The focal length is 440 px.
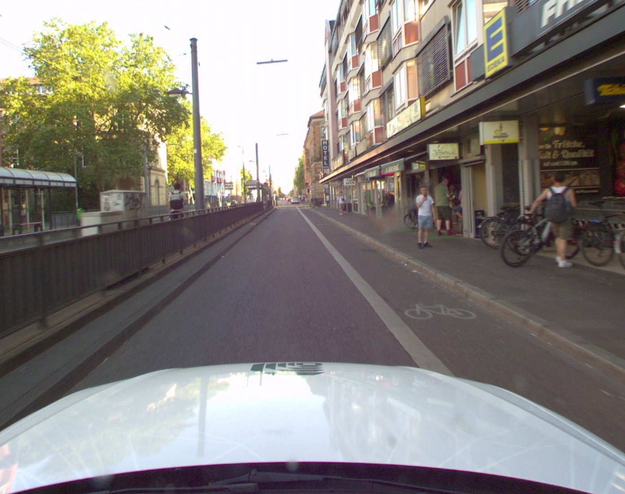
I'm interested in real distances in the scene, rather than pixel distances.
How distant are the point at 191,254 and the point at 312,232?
9.10 metres

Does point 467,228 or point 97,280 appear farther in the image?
point 467,228

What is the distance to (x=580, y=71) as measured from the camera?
6.48 meters

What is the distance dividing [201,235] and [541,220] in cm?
827

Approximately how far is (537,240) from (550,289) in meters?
2.54

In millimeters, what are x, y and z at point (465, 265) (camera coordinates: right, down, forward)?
(2930, 314, 8760)

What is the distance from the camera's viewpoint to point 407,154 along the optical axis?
16.3 meters

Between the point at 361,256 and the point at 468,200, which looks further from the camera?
the point at 468,200

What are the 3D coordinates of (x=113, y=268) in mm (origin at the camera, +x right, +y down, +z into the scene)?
(-2843, 291, 6075)

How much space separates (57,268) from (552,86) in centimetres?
786

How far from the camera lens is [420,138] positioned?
1379 cm

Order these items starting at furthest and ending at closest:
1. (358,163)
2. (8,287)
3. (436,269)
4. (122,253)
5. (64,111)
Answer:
1. (64,111)
2. (358,163)
3. (436,269)
4. (122,253)
5. (8,287)

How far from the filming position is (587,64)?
614 cm

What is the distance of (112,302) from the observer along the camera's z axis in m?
5.64

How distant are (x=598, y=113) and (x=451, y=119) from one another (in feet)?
10.0

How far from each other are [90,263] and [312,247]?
8449 millimetres

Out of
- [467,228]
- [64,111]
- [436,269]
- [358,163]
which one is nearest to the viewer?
[436,269]

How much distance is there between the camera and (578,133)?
37.3 feet

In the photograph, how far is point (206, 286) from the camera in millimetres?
7508

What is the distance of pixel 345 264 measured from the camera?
990cm

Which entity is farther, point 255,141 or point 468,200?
point 255,141

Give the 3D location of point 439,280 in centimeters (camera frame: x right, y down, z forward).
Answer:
(223, 56, 810)

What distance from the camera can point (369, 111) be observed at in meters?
24.2
